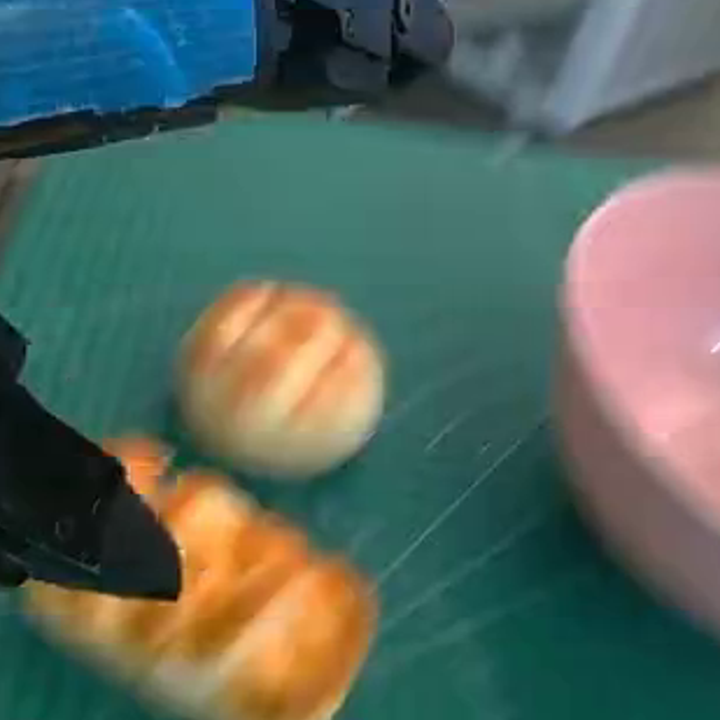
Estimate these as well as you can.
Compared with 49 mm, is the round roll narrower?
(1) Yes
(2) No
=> 2
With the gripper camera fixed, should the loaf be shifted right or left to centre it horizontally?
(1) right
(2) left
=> 1
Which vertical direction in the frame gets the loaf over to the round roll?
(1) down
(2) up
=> 2
